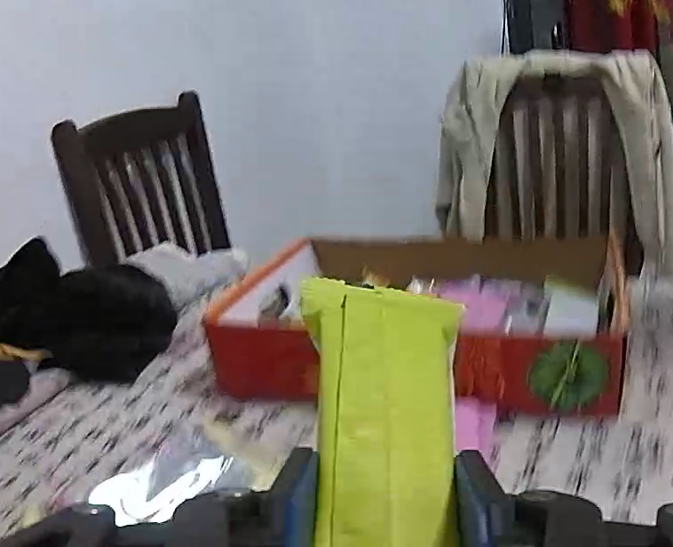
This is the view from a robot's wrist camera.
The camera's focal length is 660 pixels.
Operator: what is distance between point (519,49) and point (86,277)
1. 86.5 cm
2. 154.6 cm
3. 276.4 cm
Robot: 2.
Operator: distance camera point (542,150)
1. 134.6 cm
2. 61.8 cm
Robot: 1.
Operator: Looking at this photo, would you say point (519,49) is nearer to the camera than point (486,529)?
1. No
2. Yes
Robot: 1.
